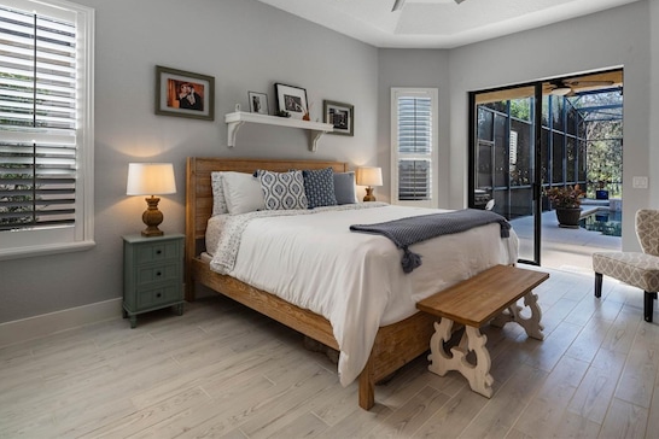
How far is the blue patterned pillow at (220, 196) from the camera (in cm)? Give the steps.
Endpoints: (218, 171), (220, 215)
Physical size: about 39.5 cm
Apparent size = sqrt((220 - 218)^2 + (215 - 171)^2) = 44 px
Focal length: about 360 px
Distance from the camera = focal length * physical size / apparent size = 360 * 39.5 / 44 = 323.2 cm
